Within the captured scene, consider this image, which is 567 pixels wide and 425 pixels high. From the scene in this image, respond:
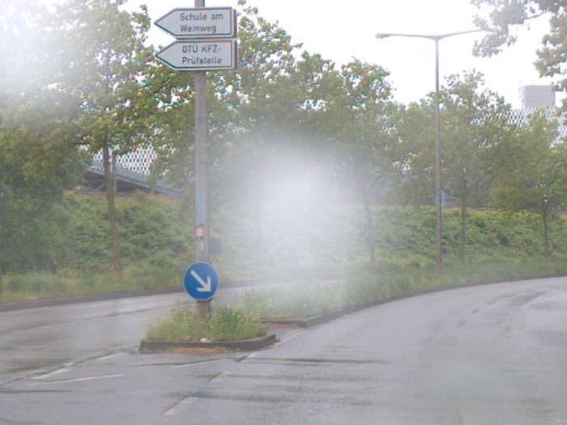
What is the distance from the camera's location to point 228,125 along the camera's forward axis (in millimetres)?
61095

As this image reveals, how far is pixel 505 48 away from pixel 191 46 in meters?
9.29

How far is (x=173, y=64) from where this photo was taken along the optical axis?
2111cm

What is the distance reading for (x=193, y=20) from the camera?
21053 millimetres

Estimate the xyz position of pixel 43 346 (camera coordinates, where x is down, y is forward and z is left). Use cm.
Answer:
(196, 1997, 364)

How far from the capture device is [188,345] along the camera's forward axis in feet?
65.3

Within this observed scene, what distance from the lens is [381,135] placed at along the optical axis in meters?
73.6

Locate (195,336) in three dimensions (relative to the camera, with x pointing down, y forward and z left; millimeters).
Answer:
(1844, 20352, 1358)

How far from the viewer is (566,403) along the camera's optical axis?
13172 millimetres

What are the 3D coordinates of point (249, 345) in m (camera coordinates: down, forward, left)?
(1.96, 20.28, 0.52)

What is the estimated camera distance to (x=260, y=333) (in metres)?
21.2

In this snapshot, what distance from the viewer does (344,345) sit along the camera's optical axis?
69.0ft

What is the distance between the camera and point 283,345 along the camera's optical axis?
2066cm

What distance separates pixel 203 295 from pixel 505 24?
9.56 metres
